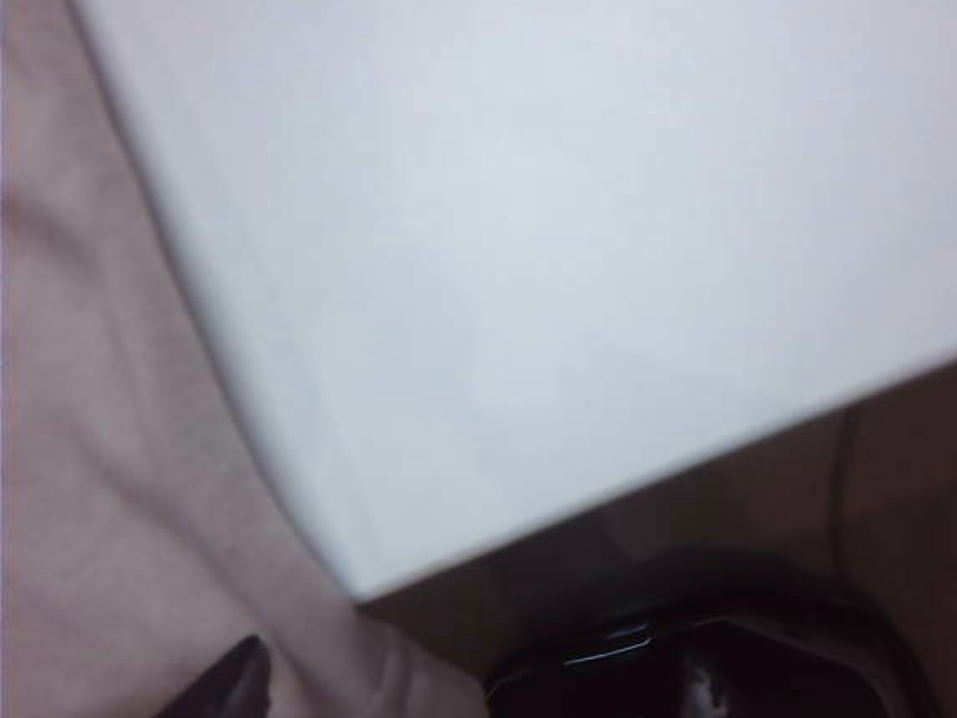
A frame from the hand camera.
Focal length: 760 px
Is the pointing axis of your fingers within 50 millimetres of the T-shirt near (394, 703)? Yep.
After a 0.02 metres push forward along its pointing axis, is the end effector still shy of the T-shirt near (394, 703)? Nope.
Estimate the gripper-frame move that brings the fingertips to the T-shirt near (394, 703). 14 millimetres to the left, 22 millimetres down, 9 millimetres forward.
